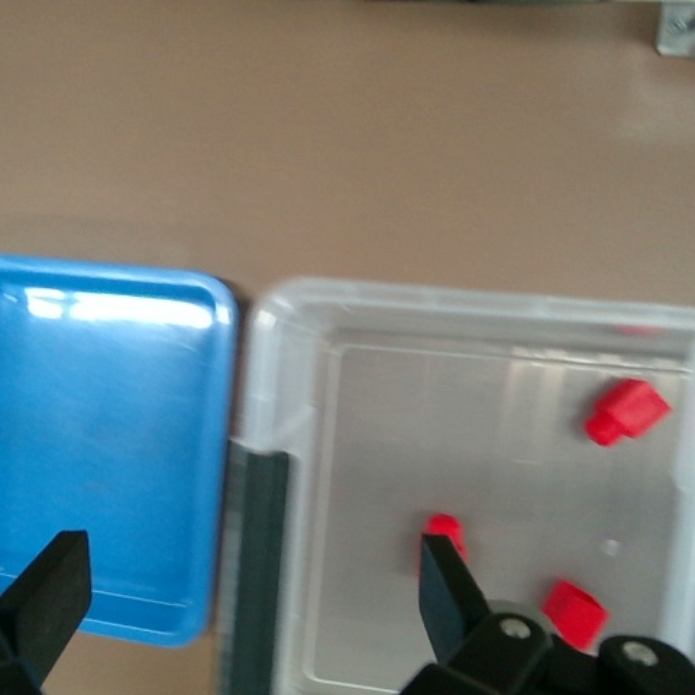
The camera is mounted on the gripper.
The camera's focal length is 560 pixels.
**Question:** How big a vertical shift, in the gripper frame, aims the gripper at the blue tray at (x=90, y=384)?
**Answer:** up 2 mm

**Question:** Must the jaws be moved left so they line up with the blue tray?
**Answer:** yes

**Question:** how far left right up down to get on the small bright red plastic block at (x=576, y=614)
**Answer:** right 240 mm, down 171 mm

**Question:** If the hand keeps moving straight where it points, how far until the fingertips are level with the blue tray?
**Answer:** 360 mm

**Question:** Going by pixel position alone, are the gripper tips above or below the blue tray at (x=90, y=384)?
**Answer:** below

